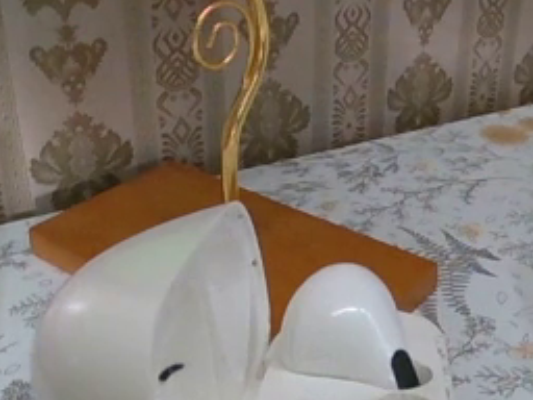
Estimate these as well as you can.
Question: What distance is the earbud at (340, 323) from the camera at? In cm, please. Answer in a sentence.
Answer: The camera is separated from the earbud at (340, 323) by 8.4 centimetres.

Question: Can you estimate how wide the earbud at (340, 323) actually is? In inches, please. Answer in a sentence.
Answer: To grasp the earbud at (340, 323), the gripper must open about 0.5 inches.

